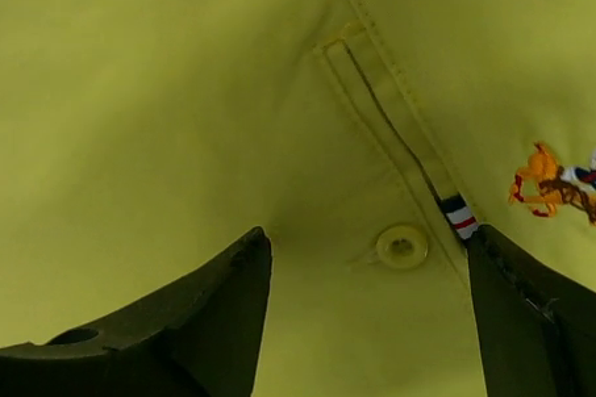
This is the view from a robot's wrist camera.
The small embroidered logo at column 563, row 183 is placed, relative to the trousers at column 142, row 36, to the right in this shot.
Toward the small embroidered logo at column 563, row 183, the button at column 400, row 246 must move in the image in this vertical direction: up.
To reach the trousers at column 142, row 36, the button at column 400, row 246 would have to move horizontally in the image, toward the left.
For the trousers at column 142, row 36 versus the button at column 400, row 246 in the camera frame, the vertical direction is up.
